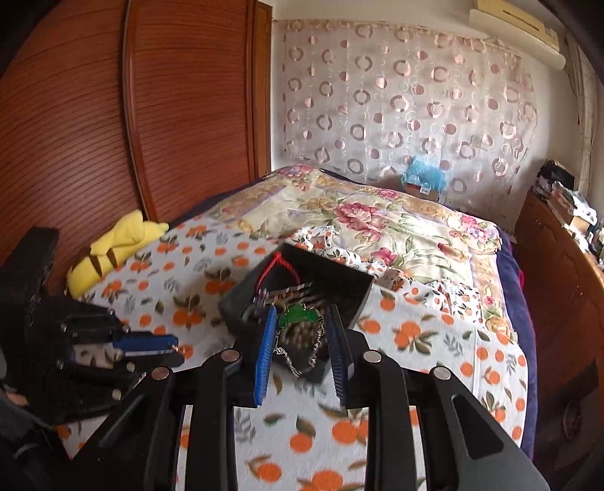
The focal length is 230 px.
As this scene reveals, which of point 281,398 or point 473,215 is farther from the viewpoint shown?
point 473,215

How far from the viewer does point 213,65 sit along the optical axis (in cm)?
75.9

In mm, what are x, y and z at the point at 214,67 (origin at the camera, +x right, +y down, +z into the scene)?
(-403, -875, 772)

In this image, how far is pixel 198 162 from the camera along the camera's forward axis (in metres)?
0.963

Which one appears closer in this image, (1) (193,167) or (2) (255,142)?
(1) (193,167)

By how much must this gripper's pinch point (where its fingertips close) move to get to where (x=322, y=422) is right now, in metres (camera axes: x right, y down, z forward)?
(0.019, 0.125, 0.052)

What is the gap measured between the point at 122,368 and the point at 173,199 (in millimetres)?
962

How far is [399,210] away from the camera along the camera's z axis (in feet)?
3.685

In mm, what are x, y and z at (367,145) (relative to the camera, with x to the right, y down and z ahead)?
(575, -937, 1785)

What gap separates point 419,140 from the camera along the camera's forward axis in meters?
1.559

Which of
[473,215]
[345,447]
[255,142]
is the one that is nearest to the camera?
[345,447]

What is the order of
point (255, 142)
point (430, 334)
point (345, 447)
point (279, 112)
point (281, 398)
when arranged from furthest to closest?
1. point (279, 112)
2. point (255, 142)
3. point (430, 334)
4. point (281, 398)
5. point (345, 447)

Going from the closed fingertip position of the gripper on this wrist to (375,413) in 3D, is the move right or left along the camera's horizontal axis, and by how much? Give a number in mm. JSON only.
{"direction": "right", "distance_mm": 20}

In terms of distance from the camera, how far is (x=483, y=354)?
218mm

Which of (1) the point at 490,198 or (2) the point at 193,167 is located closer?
(2) the point at 193,167

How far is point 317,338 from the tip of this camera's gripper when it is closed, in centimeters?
10.6

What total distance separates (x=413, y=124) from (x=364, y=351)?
199.5 centimetres

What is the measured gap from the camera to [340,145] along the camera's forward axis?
1905mm

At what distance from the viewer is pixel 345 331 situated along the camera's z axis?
0.313ft

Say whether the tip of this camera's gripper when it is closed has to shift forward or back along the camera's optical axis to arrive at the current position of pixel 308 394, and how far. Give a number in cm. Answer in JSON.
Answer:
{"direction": "forward", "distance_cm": 7.5}

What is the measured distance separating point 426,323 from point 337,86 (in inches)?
79.46

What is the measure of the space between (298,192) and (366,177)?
1.015 metres

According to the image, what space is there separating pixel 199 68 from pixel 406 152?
1.644 metres

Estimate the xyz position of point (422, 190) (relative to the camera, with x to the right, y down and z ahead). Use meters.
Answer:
(0.934, -0.487, 1.566)

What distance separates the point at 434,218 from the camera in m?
1.066

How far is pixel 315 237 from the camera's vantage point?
841mm

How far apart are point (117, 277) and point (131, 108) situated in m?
0.667
